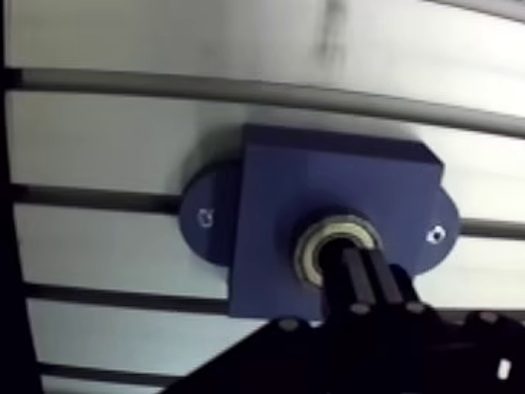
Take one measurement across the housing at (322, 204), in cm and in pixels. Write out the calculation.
True size ~ 10.1 cm
Edge pixels: (201, 258), (434, 155)
Size in the image = sqrt((434 - 201)**2 + (258 - 155)**2) = 255 px
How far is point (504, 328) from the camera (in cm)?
12.6
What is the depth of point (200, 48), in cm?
19.7
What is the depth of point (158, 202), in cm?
23.2
